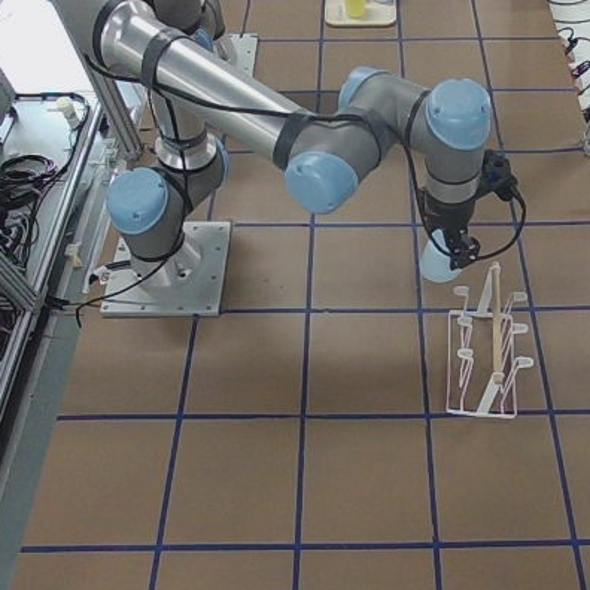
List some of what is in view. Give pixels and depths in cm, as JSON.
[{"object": "white wire cup rack", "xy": [481, 362], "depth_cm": 111.6}]
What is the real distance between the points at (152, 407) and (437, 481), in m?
0.56
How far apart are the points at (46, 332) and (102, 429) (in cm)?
125.2
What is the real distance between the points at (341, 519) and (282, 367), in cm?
32.4
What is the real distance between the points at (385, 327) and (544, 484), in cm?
43.6
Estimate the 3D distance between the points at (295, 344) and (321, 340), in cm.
5.3
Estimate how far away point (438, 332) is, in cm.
115.2
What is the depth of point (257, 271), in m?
1.24
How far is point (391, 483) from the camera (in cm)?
99.7
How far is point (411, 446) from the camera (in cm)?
103.2
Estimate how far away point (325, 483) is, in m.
1.00
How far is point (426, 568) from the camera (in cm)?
92.7
